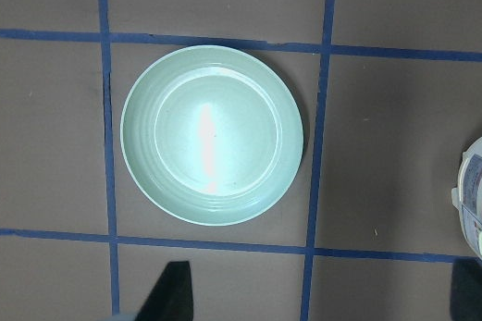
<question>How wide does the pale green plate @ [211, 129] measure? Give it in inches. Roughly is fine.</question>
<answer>Approximately 8 in.</answer>
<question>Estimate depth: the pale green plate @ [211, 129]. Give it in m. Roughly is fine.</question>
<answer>0.49 m or so.</answer>
